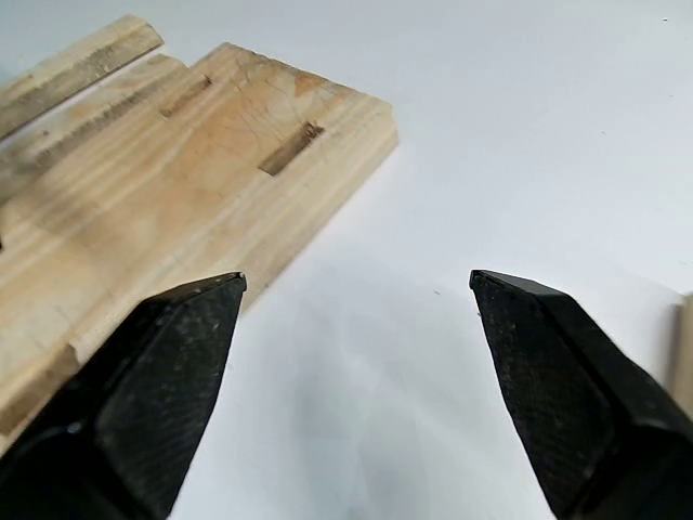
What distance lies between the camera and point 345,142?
0.17 meters

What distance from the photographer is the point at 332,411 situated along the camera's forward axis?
13.2 cm

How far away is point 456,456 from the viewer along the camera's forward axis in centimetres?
11.5

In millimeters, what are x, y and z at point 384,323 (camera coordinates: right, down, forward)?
(14, 24, 146)

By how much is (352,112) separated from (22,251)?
181mm

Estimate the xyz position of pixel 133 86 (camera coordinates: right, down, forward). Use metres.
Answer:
(-0.157, -0.131, 0.234)

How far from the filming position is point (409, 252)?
0.16 metres

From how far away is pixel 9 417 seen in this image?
12.7cm

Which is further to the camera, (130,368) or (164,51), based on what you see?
(164,51)

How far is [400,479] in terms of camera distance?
116 mm

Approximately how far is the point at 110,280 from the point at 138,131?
101mm

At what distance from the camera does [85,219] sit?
166mm

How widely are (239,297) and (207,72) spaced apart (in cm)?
19.3

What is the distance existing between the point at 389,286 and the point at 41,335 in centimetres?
15.0

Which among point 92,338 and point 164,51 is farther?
point 164,51

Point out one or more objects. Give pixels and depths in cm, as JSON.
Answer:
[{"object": "board", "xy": [196, 174], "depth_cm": 17.1}]

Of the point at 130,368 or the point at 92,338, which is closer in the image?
the point at 130,368

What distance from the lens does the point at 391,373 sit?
134 millimetres
